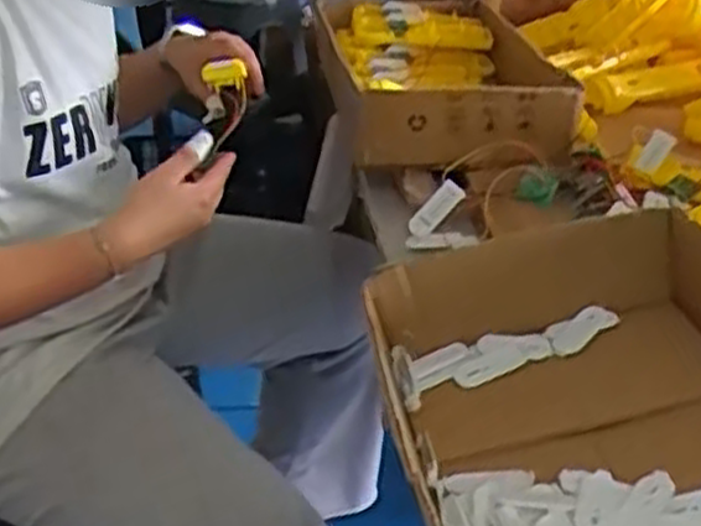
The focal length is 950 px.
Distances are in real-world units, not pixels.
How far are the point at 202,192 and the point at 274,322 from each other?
1.075 feet

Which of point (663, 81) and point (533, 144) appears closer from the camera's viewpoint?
point (533, 144)

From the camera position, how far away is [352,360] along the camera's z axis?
1.197 metres

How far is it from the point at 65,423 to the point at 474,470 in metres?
0.410

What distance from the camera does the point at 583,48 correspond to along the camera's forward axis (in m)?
1.178

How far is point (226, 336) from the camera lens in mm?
1078

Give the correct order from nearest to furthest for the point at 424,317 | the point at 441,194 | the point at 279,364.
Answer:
1. the point at 424,317
2. the point at 441,194
3. the point at 279,364

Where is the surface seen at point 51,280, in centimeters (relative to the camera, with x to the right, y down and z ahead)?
(-23.8, 1.4, 74.8)

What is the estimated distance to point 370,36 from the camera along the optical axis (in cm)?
117.2

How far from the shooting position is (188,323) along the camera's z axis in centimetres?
101.1

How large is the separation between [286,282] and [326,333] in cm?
12.2

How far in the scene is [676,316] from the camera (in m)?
0.644

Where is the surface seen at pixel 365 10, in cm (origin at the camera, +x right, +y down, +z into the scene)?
(2.0, -32.8, 121.5)

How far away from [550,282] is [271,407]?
680 mm

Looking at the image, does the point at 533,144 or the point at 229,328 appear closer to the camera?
the point at 533,144

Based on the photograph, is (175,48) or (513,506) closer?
(513,506)

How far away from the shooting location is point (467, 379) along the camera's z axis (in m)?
0.630

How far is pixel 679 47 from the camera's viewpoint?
45.44 inches

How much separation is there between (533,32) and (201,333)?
1.922 ft

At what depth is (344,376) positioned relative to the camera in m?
1.218

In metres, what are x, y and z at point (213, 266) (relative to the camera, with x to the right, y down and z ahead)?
(-0.150, 0.004, 1.033)

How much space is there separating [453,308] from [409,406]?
0.264 feet

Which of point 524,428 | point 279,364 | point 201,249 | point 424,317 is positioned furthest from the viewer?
point 279,364
